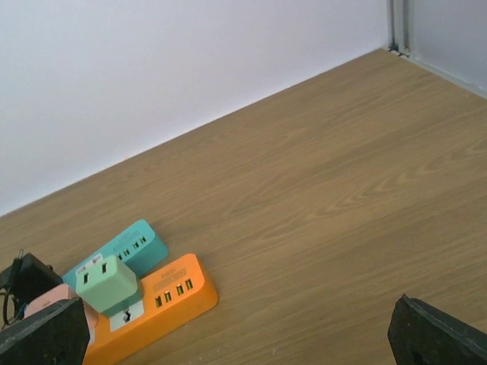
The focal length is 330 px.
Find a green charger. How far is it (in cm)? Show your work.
Pixel: (106, 285)
Edge pixels: (94, 263), (121, 310)
Size in pixels = √((121 - 94)² + (310 - 263)²) = 54 px
True size ≈ 4.9 cm
Distance from the camera = focal length × true size / size in pixels = 330 × 4.9 / 54 = 29.9 cm
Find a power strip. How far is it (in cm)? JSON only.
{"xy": [180, 293], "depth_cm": 30.1}
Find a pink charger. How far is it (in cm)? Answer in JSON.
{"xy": [61, 291], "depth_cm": 30.1}
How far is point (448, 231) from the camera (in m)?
0.280
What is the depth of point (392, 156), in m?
0.366
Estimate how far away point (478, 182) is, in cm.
30.3
